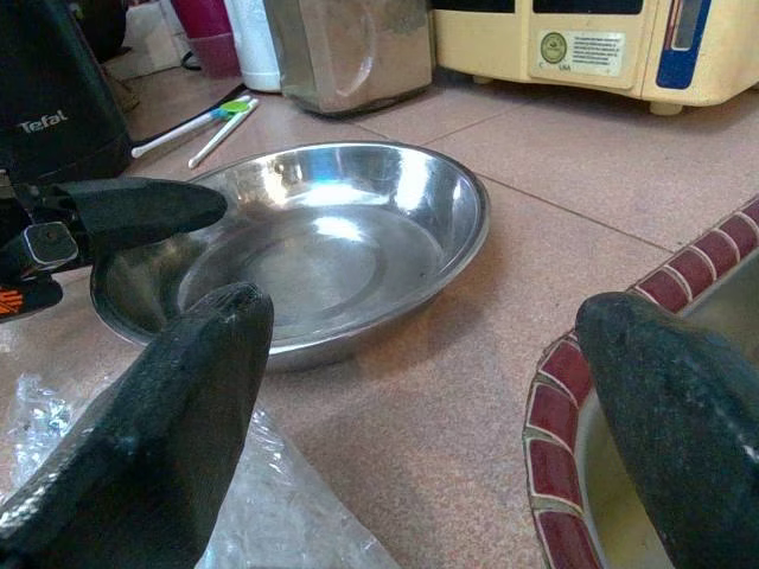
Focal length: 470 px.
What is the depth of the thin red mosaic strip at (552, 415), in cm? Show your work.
True size ≈ 1.5 cm
Opposite edges: (531, 410), (577, 421)
Size in pixels = √((577 − 531)² + (421 − 410)²) = 47 px
Depth = focal length × true size ÷ size in pixels = 470 × 1.5 ÷ 47 = 15.0 cm
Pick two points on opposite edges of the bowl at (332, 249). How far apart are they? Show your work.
True size ≈ 14.9 cm
Opposite edges: (95, 305), (487, 214)
Size in pixels = √((487 − 95)² + (305 − 214)²) = 402 px
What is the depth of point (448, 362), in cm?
16.7
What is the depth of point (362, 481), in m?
0.134
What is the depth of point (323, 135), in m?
0.374
